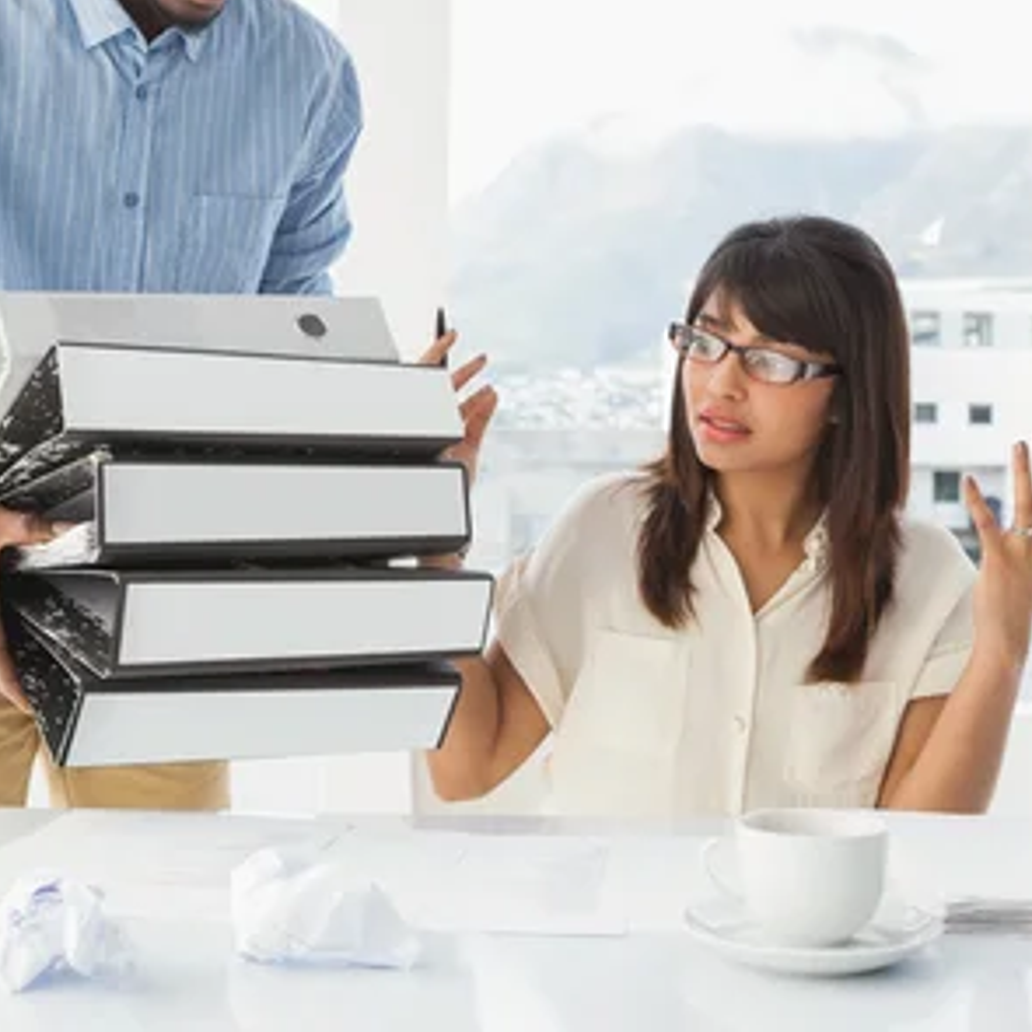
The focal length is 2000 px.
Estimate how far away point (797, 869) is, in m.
1.007
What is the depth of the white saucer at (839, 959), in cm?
102.1
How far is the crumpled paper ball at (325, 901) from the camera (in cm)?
101.1
